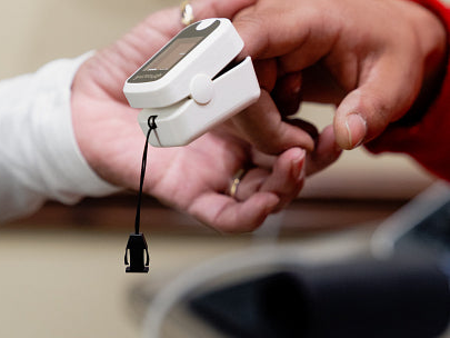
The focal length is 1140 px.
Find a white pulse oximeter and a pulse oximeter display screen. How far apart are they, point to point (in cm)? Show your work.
White pulse oximeter: at (193, 82), depth ≈ 45.6 cm
Pulse oximeter display screen: at (166, 59), depth ≈ 47.3 cm
Gap across the image ≈ 1.5 cm
Depth gap = 47.3 - 45.6 = 1.7 cm
Distance = √(gap across the image² + depth gap²) = √(1.5² + 1.7²) = 2.3 cm
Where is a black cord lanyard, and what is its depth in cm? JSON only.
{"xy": [137, 237], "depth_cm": 50.3}
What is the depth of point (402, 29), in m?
0.579
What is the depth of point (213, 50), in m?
0.465
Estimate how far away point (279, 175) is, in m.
0.523
